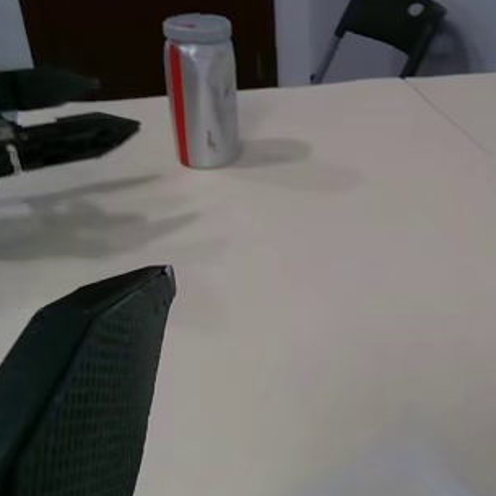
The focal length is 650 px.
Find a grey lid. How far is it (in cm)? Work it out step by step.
Location: (191, 30)
Edges: (163, 28), (231, 28)
Apparent size = 231 - 163 = 68 px
Actual size ≈ 5.0 cm
Depth = focal length * actual size / apparent size = 650 * 5.0 / 68 = 47.8 cm
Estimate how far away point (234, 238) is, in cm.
43.8
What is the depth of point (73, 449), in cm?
6.5
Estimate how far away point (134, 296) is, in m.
0.085
